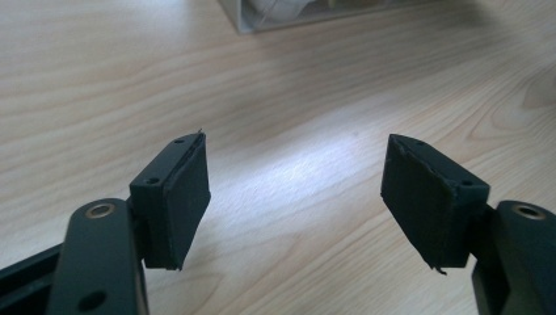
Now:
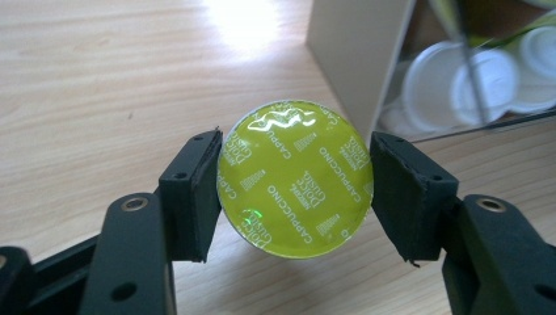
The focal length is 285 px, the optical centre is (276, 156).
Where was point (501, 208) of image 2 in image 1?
on the gripper
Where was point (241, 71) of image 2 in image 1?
out of view
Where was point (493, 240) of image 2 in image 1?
on the gripper
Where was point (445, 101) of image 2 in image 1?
out of view
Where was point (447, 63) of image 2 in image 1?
out of view
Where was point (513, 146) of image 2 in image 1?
[383, 31]
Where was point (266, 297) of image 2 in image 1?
[122, 165]
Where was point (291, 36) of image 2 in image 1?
out of view
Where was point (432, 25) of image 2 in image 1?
out of view
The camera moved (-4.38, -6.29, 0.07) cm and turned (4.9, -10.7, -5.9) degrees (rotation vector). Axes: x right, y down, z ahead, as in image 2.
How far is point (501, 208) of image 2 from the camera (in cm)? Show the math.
Match in image 1: it moves with the camera, so can't triangulate
Depth by eye ~ 6.6 cm
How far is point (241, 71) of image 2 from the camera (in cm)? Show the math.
Match in image 1: out of view, so can't triangulate
Depth by eye ~ 23.6 cm
